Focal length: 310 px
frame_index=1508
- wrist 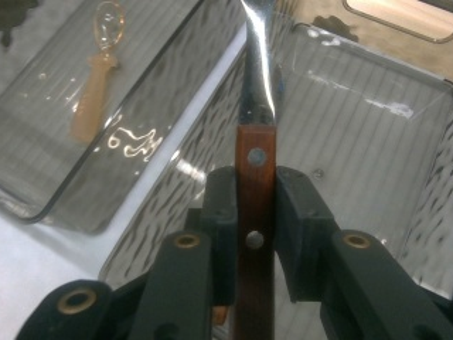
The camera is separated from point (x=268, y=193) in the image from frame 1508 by 3 inches.
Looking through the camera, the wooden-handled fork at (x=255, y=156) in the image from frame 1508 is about 3 inches away.
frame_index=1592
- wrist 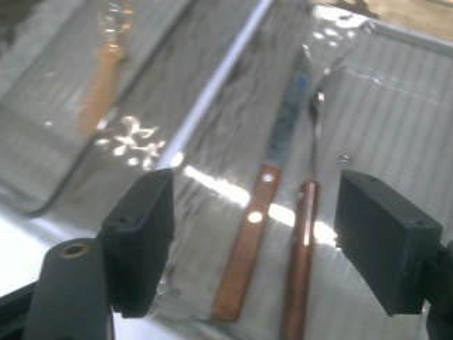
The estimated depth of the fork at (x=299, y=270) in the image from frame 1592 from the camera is 7 inches.
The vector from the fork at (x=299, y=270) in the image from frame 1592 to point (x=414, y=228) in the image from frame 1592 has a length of 5 inches.
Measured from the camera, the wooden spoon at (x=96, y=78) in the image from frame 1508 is 10 inches away.
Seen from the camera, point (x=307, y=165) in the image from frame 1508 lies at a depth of 9 inches.
